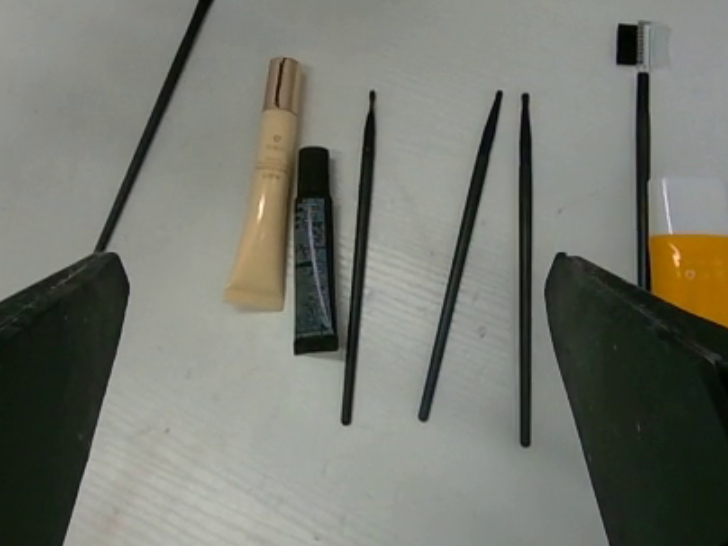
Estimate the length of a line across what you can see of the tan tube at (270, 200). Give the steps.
Actual size ~ 12.6 cm
Edges: (252, 308), (294, 60)
Size in the image = sqrt((294 - 252)**2 + (308 - 60)**2) = 252 px
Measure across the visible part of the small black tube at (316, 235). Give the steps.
Actual size ~ 9.6 cm
Edges: (316, 146), (316, 352)
Size in the image = 352 - 146 = 206 px
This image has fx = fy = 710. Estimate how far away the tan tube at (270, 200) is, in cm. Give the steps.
Depth = focal length * actual size / size in the image = 710 * 12.6 / 252 = 35.5 cm
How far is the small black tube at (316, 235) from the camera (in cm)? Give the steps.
Depth = focal length * actual size / size in the image = 710 * 9.6 / 206 = 33.1 cm
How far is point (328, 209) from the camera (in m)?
0.337
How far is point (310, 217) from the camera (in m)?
0.332
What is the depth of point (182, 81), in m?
0.385
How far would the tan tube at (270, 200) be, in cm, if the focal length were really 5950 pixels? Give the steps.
Depth = focal length * actual size / size in the image = 5950 * 12.6 / 252 = 297.5 cm
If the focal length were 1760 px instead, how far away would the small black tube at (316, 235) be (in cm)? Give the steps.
Depth = focal length * actual size / size in the image = 1760 * 9.6 / 206 = 82.0 cm
